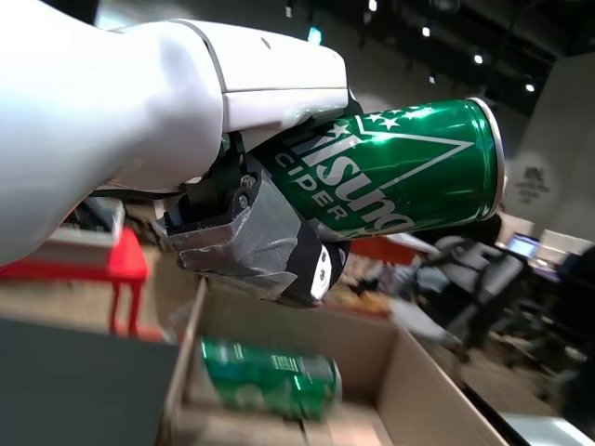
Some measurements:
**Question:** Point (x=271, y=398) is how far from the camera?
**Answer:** 32.1 cm

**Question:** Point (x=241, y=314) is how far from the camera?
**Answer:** 35.9 cm

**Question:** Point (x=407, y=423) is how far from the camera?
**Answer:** 33.1 cm

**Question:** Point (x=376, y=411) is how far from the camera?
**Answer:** 38.3 cm

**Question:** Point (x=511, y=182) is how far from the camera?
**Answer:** 536.0 cm

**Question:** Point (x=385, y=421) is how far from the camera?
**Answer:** 36.3 cm

